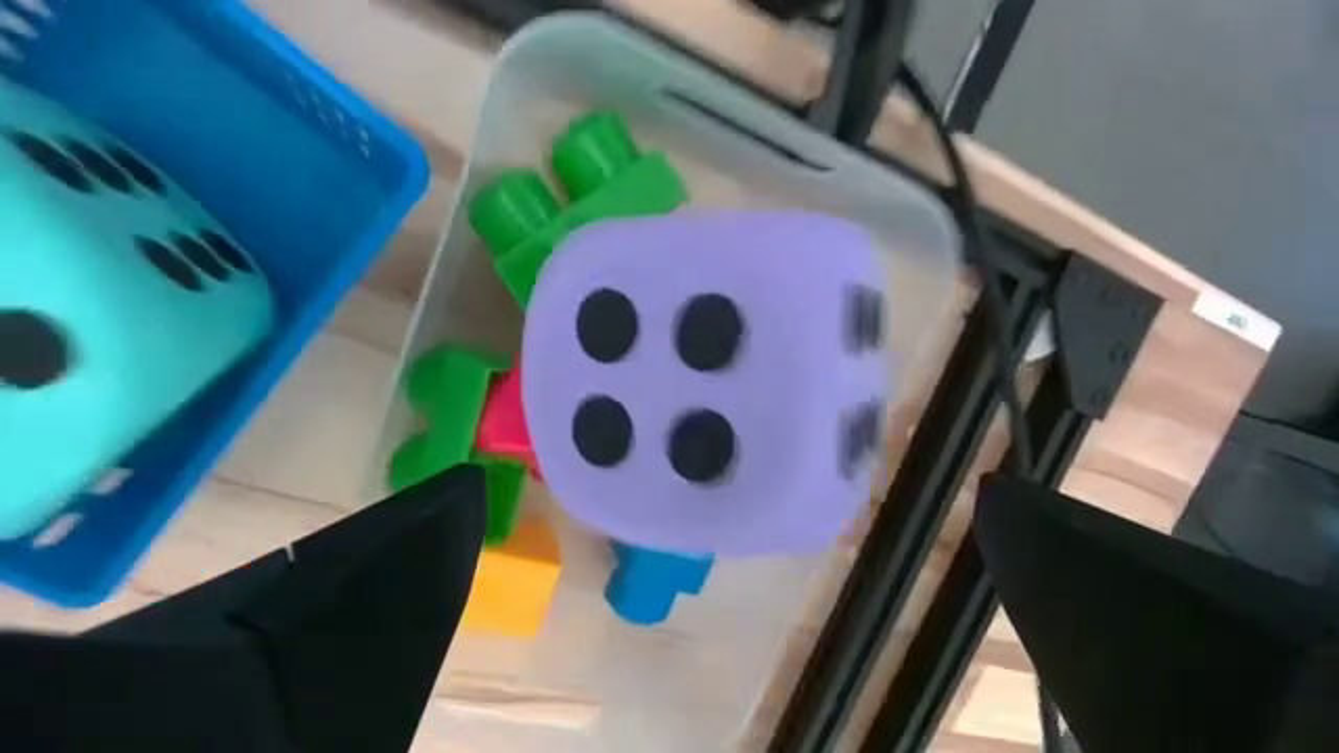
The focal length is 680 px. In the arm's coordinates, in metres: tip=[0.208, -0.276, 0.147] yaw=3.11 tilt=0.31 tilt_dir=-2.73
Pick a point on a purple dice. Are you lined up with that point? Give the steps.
Purple dice: at (701, 406)
Spot straight below the gripper: (658, 414)
Error right in the image ≈ 0.008 m
Error up in the image ≈ 0.002 m
Image right, in the arm's axes = (cos(yaw), sin(yaw)) = (cos(3.11), sin(3.11)) = (-1.000, 0.032)
Image up, in the arm's axes = (-sin(yaw), cos(yaw)) = (-0.032, -1.000)
Move = error right × image right + error up × image up = 0.008 × (-1.000, 0.032) + 0.002 × (-0.032, -1.000) = (-0.008, -0.002) m
New position = tip + move = (0.208, -0.276) + (-0.008, -0.002) = (0.200, -0.278) m
Length of the move = √((-0.008)² + (-0.002)²) = 0.008 m
Lined up (within 0.02 m)? 0.008 < 0.02, so yes
